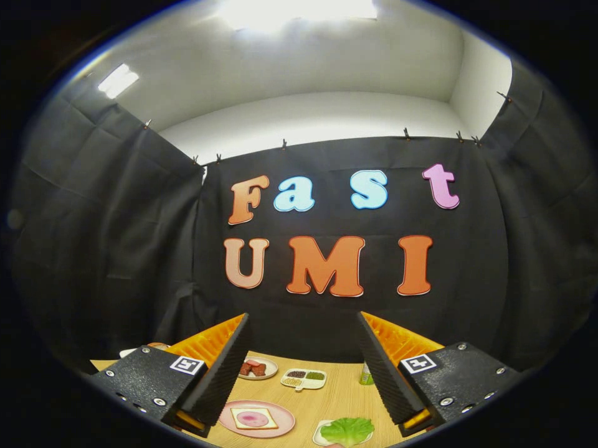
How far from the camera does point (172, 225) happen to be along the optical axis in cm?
116.1

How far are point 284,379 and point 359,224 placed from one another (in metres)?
0.838

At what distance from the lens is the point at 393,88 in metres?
1.814

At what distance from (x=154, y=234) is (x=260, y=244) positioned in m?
0.677

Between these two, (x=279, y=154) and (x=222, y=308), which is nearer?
(x=222, y=308)

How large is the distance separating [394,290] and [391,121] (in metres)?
1.941

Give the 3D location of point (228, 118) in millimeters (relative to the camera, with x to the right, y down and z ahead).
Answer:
(-950, -1637, 2296)

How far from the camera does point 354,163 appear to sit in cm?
106.4

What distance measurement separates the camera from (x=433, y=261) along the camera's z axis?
2.499 feet

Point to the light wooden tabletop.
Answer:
[331,398]

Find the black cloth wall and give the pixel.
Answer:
(88, 249)

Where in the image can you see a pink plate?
(283, 424)

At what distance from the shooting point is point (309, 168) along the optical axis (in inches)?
45.51

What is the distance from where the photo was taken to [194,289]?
115.8cm

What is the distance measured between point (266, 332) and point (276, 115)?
2.430 meters

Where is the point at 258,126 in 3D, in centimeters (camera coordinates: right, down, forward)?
(-48.0, -130.1, 209.6)

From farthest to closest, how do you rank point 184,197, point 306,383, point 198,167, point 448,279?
point 198,167, point 184,197, point 448,279, point 306,383

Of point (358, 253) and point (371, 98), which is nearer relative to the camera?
point (358, 253)

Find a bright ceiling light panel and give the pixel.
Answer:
[300, 11]

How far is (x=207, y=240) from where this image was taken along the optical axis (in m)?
1.261

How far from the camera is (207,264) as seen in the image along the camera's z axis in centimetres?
121.1
